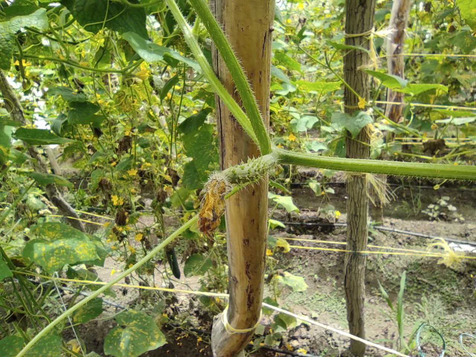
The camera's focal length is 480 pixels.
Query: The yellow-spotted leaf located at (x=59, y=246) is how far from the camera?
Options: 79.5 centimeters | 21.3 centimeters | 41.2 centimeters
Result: 79.5 centimeters
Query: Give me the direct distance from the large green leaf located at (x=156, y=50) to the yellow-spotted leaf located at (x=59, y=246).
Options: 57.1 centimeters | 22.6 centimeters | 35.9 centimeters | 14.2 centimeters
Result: 35.9 centimeters
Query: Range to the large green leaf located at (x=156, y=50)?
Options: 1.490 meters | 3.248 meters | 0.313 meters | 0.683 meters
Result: 0.683 meters
